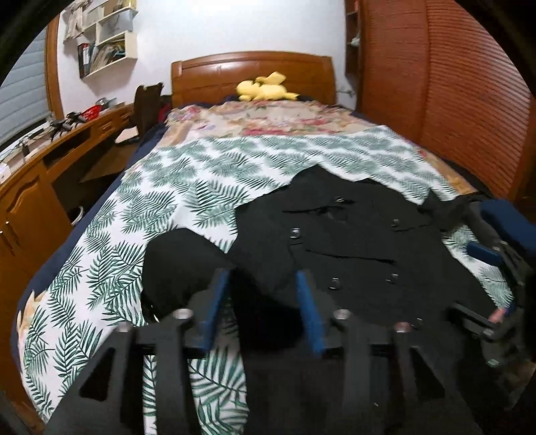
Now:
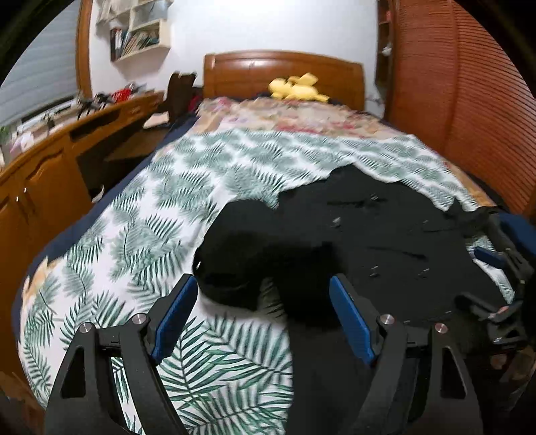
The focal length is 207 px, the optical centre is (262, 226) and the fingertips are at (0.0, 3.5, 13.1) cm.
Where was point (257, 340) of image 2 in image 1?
[215, 361]
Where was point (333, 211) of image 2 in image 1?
[293, 221]
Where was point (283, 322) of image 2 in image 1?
[238, 344]
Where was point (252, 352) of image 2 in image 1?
[211, 372]
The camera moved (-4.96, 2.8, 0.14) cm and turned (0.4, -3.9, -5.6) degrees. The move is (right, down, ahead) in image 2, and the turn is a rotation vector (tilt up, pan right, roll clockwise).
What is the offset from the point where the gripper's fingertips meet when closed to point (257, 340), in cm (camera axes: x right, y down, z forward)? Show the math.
In image 1: (215, 361)
Lens distortion: too large to triangulate
Estimated depth ~ 19.6 cm
Right of the camera ~ -0.6 cm
Down from the camera ~ 12.2 cm
Offset = (right, down, depth) - fingertips = (-0.6, 12.2, 19.6) - (0.0, 3.5, 13.1) = (-0.6, 8.7, 6.5) cm
Is that point where the fingertips would close? no
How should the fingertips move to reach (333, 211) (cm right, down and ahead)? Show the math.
In image 1: (293, 221)
Lens distortion: too large to triangulate
Estimated depth ~ 35.4 cm
Right of the camera ~ 12.7 cm
Down from the camera ~ -2.5 cm
Offset = (right, down, depth) - fingertips = (12.7, -2.5, 35.4) - (0.0, 3.5, 13.1) = (12.7, -6.0, 22.3) cm
Is that point where the fingertips would close? no
